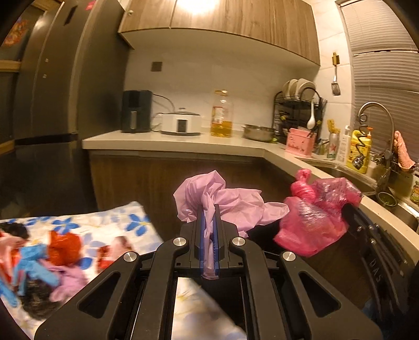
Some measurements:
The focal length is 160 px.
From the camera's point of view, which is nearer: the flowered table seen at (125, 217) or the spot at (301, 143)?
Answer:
flowered table seen at (125, 217)
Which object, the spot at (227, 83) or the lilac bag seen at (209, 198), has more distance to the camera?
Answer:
spot at (227, 83)
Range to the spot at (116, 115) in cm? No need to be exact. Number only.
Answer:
105
